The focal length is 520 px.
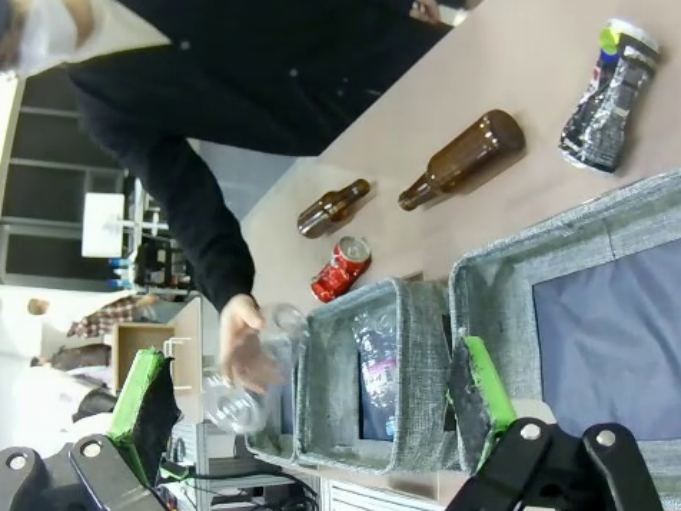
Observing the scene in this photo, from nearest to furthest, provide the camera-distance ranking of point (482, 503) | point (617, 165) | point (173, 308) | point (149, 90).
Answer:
point (482, 503) → point (617, 165) → point (149, 90) → point (173, 308)

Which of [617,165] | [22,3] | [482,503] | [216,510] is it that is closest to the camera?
[482,503]

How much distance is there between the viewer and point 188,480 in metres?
2.02

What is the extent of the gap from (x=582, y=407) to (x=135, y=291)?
14.704 ft

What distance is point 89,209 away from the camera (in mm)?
4616

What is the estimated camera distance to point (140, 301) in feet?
14.05

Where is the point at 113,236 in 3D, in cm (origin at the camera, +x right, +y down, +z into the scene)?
(-213.7, -16.5, 461.1)

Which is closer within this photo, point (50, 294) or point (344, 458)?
point (344, 458)

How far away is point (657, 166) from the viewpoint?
15.18 inches

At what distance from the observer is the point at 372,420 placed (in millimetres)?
745

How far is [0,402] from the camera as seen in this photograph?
4.22 metres

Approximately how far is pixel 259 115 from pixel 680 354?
2.470ft

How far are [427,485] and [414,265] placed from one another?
0.29 metres

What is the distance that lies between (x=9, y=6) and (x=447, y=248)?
2.309 feet

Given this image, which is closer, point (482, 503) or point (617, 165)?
point (482, 503)

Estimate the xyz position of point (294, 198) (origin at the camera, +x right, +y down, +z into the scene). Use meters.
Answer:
(-0.096, -0.118, 1.071)

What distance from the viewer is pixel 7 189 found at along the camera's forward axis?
5.00 m

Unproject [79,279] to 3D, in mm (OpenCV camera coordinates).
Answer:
(-2775, 280, 5087)

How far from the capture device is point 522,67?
20.81 inches

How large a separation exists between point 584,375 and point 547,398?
0.169 ft

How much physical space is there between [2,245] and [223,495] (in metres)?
4.34

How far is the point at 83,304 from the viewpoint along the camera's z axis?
4.90 meters

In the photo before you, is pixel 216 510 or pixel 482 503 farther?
pixel 216 510
